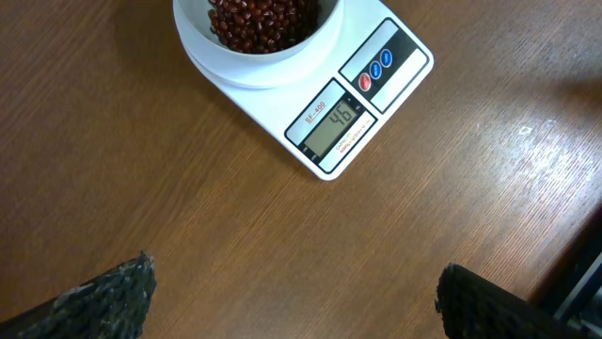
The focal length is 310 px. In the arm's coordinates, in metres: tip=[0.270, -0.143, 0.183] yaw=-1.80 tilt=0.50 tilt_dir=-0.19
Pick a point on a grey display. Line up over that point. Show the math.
Grey display: pixel (331, 127)
Spot straight below the gripper: (305, 214)
Offset right in the picture ≈ 0.023 m
Offset up in the picture ≈ 0.079 m
Picture right, in the arm's axes = (cos(yaw), sin(yaw)) = (cos(-1.80), sin(-1.80)) = (-0.227, -0.974)
Picture up, in the arm's axes = (-sin(yaw), cos(yaw)) = (0.974, -0.227)
Move = offset right · picture right + offset up · picture up = 0.023 · (-0.227, -0.974) + 0.079 · (0.974, -0.227) = (0.072, -0.040) m
New position = tip + move = (0.270, -0.143) + (0.072, -0.040) = (0.342, -0.183) m
Length of the move = √(0.072² + (-0.040)²) = 0.082 m
Lined up before moving (within 0.02 m)? 0.082 ≥ 0.02, so no
